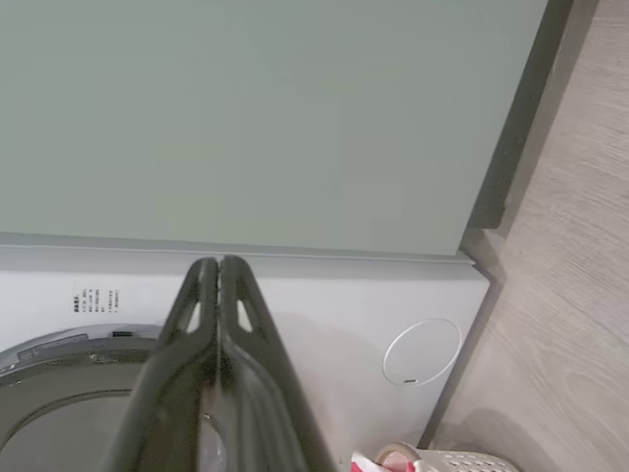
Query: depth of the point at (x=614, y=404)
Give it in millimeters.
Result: Around 547 millimeters
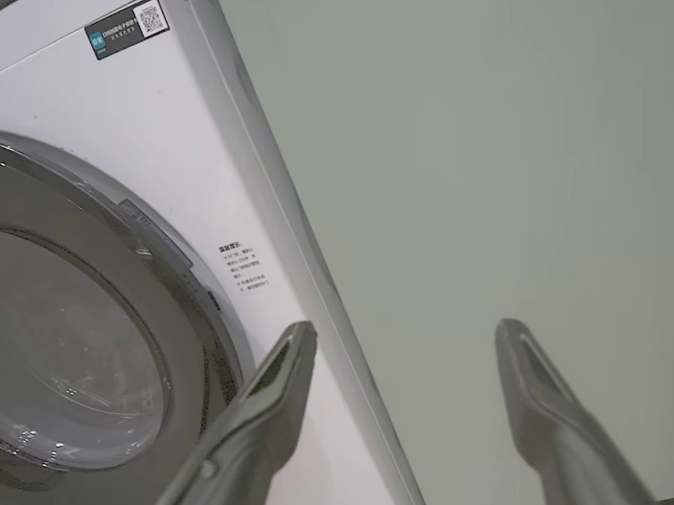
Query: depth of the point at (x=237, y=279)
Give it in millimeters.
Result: Around 445 millimeters
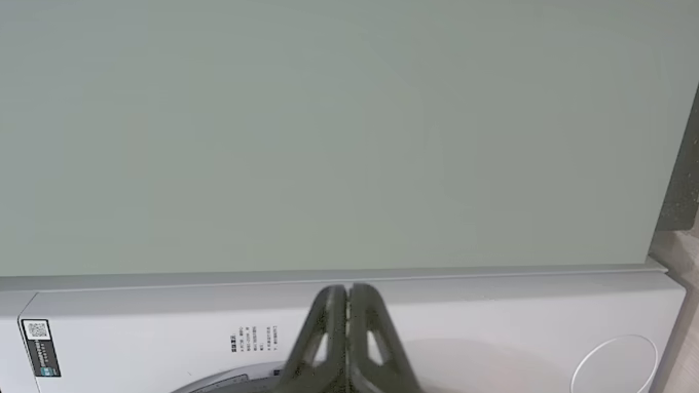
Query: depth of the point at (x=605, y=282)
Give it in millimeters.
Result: Around 571 millimeters
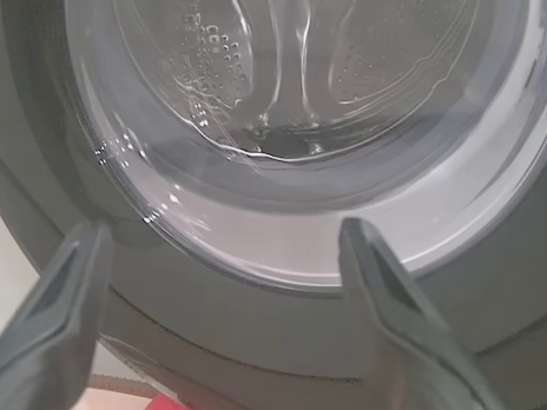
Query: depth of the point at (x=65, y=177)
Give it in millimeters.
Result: Around 442 millimeters
